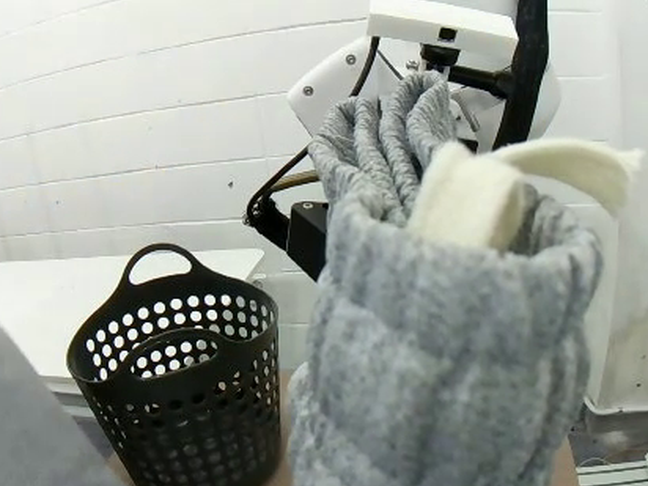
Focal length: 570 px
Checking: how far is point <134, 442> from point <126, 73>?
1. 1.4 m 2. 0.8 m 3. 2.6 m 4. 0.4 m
1.

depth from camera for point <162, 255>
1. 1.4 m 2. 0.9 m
1.

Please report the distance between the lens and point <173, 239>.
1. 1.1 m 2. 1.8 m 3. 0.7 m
2.

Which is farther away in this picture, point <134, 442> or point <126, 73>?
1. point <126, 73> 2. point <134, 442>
1.

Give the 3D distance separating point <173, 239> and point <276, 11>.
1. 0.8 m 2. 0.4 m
1.

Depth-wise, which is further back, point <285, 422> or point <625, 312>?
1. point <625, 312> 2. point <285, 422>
1.

